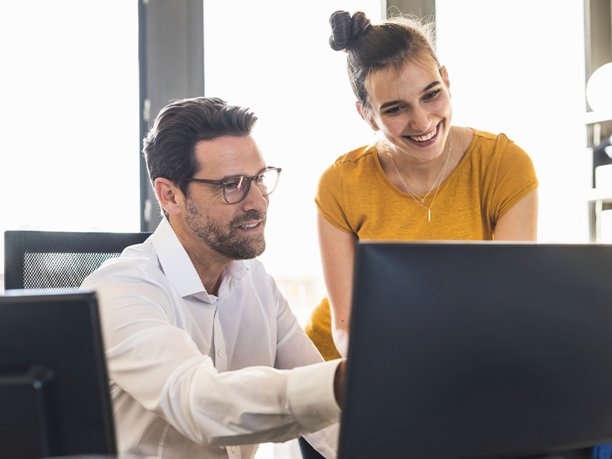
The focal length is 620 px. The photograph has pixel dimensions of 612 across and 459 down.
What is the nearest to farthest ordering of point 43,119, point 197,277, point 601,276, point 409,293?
point 409,293 < point 601,276 < point 197,277 < point 43,119

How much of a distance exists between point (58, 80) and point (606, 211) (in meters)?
2.54

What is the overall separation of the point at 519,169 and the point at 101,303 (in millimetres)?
1077

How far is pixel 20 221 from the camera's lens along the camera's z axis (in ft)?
7.79

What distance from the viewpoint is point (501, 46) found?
3.36m

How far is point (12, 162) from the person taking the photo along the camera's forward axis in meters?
2.35

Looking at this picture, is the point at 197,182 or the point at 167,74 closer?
the point at 197,182

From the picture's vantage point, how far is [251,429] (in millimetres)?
775

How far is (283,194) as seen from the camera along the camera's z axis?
2896 millimetres

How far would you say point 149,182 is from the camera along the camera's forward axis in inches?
98.4

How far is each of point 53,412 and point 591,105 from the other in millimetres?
3150

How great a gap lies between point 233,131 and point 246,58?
4.63 feet

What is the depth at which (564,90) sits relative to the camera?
11.4 feet

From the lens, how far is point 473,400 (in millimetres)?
662

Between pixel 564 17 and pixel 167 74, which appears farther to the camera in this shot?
pixel 564 17

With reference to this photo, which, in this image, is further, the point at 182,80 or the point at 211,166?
the point at 182,80

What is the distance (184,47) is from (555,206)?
222 cm

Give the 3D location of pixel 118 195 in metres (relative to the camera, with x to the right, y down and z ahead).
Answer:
(-0.75, -0.14, 2.52)

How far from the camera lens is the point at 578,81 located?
3466mm

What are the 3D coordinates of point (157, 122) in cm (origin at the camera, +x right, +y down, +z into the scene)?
(-35, -25, 150)

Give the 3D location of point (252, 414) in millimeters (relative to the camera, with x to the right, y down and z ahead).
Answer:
(-66, 228, 769)

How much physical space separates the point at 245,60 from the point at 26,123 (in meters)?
0.94

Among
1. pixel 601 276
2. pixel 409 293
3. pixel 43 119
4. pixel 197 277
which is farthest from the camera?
pixel 43 119
